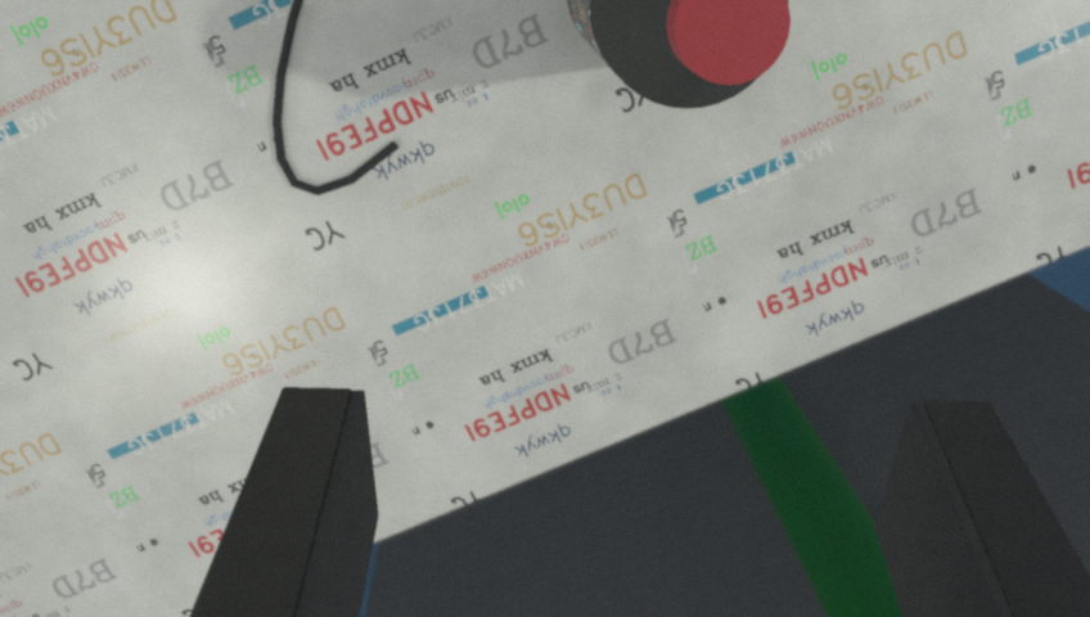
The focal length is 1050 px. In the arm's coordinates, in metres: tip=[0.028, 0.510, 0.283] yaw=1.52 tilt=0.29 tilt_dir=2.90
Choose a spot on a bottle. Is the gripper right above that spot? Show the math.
Bottle: pixel (694, 36)
Going straight down, the gripper lands at: (529, 75)
Offset right in the image ≈ 0.036 m
Offset up in the image ≈ 0.034 m
Image right, in the arm's axes = (cos(yaw), sin(yaw)) = (cos(1.52), sin(1.52)) = (0.051, 0.999)
Image up, in the arm's axes = (-sin(yaw), cos(yaw)) = (-0.999, 0.051)
Move = offset right × image right + offset up × image up = 0.036 × (0.051, 0.999) + 0.034 × (-0.999, 0.051) = (-0.032, 0.038) m
Target = tip + move = (0.028, 0.510) + (-0.032, 0.038) = (-0.004, 0.548) m
Distance to move = √((-0.032)² + 0.038²) = 0.050 m
Lined up (within 0.02 m)? 0.050 ≥ 0.02, so no
